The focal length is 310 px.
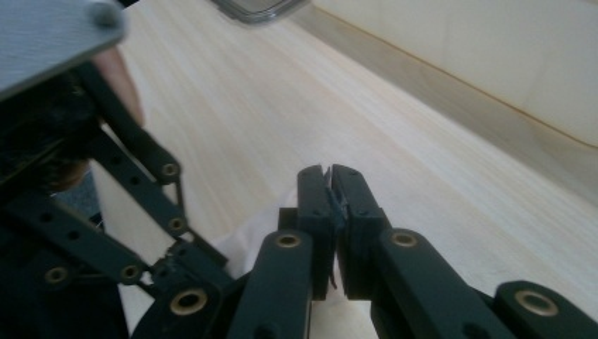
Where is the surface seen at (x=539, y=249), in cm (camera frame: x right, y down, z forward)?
(11.3, 3.7, 14.3)

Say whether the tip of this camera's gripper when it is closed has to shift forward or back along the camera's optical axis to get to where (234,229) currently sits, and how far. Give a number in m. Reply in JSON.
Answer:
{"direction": "forward", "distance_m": 0.077}

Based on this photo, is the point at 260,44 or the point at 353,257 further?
the point at 260,44

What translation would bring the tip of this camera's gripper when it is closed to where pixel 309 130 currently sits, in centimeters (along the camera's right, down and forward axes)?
(-0.1, -3.4, 10.4)

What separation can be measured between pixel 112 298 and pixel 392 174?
262mm

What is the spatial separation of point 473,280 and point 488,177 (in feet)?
0.190

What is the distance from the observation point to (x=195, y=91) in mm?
274

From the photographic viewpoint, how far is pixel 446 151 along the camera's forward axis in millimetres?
181

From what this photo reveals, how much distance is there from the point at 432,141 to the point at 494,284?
0.278 ft

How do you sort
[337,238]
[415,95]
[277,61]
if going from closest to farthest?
1. [337,238]
2. [415,95]
3. [277,61]

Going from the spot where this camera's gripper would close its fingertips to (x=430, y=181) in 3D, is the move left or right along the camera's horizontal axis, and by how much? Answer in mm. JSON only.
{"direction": "right", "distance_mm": 66}

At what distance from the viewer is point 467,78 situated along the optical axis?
0.644 feet

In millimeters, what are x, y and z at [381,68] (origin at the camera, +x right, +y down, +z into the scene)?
(63, -76, 232)

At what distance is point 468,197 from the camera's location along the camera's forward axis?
0.164 m

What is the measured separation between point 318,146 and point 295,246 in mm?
146

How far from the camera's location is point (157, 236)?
200 millimetres

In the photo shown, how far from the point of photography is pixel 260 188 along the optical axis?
0.659 feet

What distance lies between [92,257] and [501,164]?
0.198m

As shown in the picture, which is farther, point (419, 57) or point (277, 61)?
point (277, 61)

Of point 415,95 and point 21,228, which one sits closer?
point 21,228

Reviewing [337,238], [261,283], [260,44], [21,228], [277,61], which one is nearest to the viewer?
[261,283]

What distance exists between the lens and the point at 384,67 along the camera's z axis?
231 millimetres

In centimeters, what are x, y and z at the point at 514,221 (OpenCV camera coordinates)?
(10.8, 2.6, 15.2)

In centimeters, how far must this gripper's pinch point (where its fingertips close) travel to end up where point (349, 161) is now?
8.7

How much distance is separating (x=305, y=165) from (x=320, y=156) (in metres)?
0.012

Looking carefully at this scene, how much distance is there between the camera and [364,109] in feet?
0.702

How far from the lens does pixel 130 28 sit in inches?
14.57
